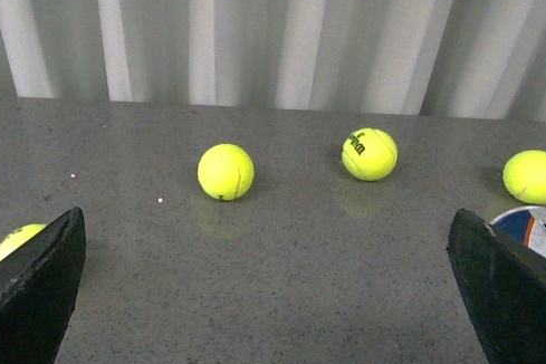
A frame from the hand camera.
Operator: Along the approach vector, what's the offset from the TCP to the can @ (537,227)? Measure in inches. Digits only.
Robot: 10
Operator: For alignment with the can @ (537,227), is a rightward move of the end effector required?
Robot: yes
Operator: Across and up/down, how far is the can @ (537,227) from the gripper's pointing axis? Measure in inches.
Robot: 12 to the right, then 9 down
